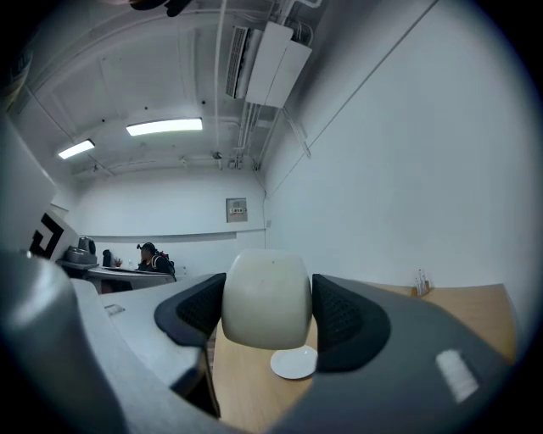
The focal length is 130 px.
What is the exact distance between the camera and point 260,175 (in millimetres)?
2853

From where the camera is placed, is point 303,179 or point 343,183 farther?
point 303,179

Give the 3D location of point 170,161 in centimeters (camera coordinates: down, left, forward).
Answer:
(-109.4, 205.5, 213.9)

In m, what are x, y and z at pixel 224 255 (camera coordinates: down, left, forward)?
(0.788, 0.893, 2.323)

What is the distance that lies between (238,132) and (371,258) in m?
2.502

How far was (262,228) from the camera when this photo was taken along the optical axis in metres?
2.601

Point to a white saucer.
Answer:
[293,362]

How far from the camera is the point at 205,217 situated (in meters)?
2.327

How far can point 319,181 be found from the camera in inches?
45.20

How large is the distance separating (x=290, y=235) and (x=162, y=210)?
2.460 meters

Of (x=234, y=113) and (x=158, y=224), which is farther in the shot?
(x=158, y=224)

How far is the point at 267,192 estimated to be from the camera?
2.600 meters

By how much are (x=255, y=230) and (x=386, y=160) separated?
2330mm

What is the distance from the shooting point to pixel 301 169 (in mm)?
1420

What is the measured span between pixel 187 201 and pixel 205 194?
15.04 inches

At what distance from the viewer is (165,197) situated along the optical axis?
2.150 metres

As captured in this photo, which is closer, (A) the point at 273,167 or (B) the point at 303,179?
(B) the point at 303,179

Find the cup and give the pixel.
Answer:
[265,297]

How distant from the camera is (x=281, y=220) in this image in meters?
2.034
